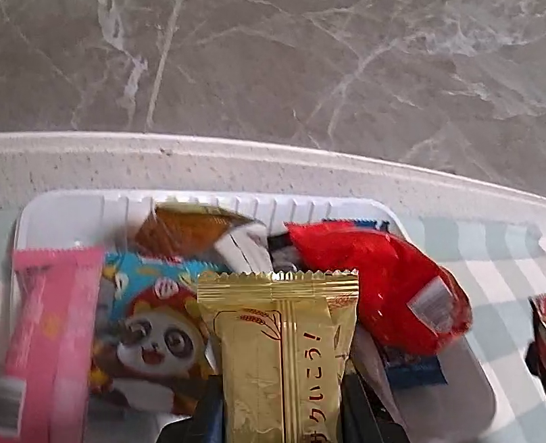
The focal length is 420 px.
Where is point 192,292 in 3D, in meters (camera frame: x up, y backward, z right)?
(-0.033, -0.196, -0.039)

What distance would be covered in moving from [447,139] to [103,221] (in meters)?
0.291

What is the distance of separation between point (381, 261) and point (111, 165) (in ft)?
0.563

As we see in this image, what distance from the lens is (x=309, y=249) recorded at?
23.5cm

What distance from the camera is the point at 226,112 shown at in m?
0.265

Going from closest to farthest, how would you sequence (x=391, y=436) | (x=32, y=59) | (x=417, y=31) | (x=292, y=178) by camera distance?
(x=391, y=436), (x=32, y=59), (x=417, y=31), (x=292, y=178)

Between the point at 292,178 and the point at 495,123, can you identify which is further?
the point at 495,123

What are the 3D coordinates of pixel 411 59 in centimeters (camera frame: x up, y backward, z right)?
(11.9, -27.4, 9.7)

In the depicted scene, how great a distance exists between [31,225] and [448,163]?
1.153 feet

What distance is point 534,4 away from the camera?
0.824 ft

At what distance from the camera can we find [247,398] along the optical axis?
0.104 metres

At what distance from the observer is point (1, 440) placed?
4.55 inches

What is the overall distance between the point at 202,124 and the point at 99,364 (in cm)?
16.5

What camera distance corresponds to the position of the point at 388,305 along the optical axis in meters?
0.217

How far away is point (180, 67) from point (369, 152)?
0.171m

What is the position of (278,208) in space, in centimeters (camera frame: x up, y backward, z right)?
(1.0, -30.2, 0.4)

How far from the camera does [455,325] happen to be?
0.201 m

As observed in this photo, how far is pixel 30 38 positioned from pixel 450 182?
1.198 feet

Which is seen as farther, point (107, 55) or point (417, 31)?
point (417, 31)

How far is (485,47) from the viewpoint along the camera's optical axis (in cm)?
27.8

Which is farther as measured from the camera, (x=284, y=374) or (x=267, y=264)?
(x=267, y=264)

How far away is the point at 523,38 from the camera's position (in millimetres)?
277

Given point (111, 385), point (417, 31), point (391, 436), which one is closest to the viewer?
point (391, 436)
